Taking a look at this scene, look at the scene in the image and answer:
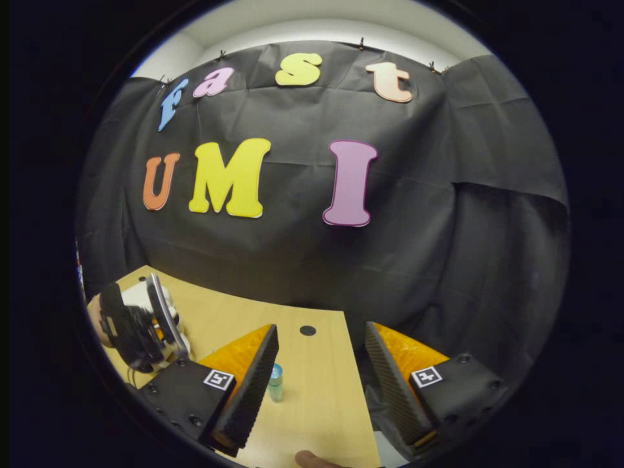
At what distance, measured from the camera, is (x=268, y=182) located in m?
0.678

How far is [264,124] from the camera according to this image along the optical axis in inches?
26.07

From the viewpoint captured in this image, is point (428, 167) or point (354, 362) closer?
point (354, 362)

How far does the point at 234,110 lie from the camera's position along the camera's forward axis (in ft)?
2.194

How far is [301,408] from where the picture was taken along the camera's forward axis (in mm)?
319

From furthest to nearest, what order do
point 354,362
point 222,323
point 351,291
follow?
point 351,291, point 222,323, point 354,362

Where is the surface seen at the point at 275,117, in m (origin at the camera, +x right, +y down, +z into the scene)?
(-0.132, -0.482, 0.658)

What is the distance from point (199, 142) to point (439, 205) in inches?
39.10

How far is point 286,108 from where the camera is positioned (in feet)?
2.145

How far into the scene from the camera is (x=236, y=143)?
676 mm

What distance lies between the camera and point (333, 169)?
26.17 inches

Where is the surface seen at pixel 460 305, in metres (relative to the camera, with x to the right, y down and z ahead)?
(0.625, 0.324, 0.686)

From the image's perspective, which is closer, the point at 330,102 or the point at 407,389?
the point at 407,389

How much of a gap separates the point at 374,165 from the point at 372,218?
0.210 m

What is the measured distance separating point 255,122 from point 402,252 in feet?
2.538

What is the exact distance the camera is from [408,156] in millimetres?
689

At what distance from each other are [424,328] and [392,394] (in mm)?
993

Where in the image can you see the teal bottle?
(275, 382)
